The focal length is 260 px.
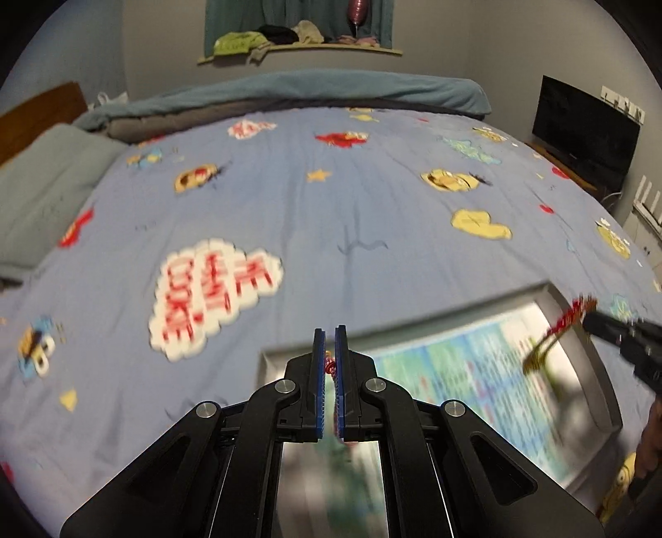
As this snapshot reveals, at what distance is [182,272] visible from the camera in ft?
0.856

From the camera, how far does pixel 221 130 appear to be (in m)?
0.627

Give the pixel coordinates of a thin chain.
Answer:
(330,366)

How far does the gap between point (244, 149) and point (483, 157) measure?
59.2 cm

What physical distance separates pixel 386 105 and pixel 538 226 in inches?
30.34

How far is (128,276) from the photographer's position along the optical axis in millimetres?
255

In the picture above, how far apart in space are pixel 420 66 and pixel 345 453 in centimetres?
252.0

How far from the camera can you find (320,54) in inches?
56.79

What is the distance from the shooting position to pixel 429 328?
0.196 m

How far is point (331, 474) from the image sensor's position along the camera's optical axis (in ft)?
0.449

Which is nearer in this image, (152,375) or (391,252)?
(152,375)

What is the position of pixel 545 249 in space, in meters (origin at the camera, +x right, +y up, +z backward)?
(0.325, 0.036, -0.283)

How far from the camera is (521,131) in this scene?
1.173m

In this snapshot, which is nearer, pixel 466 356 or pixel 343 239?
pixel 466 356

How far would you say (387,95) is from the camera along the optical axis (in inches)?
31.30

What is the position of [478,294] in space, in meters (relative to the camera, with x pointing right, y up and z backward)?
(0.157, -0.022, -0.238)

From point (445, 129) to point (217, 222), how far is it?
0.731 m

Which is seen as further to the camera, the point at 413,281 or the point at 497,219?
the point at 497,219
